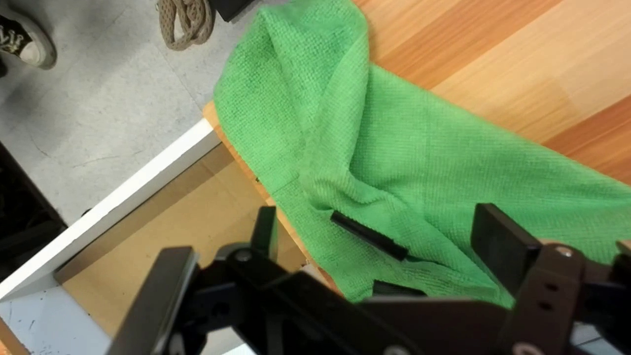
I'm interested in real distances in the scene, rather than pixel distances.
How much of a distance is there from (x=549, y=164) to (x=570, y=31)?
6.9 centimetres

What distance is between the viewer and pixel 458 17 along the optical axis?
20.0cm

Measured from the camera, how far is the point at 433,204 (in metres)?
0.217

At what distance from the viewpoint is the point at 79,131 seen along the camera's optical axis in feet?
3.219

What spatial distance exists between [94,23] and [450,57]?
964mm

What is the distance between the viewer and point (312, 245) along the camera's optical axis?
0.247m

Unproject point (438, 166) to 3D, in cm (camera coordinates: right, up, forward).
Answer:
(7.2, 0.7, 20.9)

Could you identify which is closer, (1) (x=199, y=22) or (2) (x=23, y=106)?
(1) (x=199, y=22)

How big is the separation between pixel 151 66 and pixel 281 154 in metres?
0.774

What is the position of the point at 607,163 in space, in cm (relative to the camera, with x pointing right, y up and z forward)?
(15.9, 0.8, 19.6)

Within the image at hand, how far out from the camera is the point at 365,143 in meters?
0.223

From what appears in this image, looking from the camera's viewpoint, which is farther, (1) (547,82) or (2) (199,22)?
(2) (199,22)

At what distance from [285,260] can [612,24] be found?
0.313m

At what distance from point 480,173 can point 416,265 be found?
6.6cm

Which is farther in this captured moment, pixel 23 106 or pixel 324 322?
pixel 23 106

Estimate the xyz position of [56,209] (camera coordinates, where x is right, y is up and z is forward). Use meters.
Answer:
(-0.764, -0.095, 1.074)

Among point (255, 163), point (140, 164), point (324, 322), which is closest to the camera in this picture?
point (324, 322)

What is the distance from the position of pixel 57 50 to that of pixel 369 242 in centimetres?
105.3

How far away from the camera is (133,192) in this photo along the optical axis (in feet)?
1.002

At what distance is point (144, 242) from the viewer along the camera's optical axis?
1.347ft

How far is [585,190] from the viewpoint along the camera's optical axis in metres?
0.194

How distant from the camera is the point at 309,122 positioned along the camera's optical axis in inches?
8.79

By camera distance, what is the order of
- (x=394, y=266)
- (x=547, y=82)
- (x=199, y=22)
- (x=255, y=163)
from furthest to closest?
(x=199, y=22) → (x=255, y=163) → (x=394, y=266) → (x=547, y=82)
